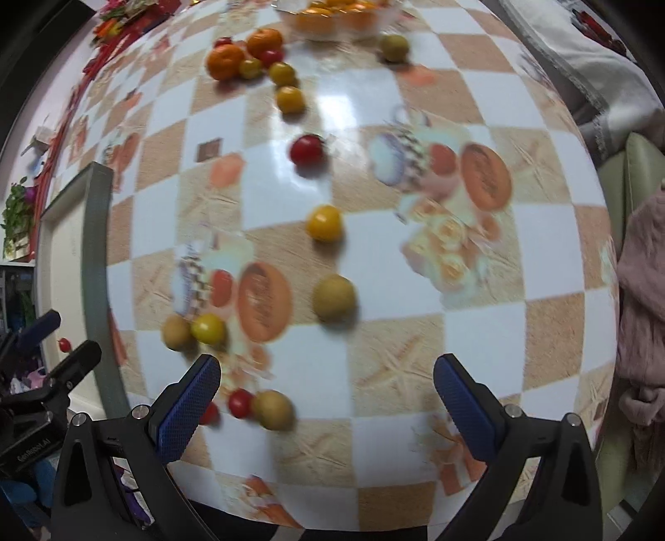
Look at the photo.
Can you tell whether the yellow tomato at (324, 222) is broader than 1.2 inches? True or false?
False.
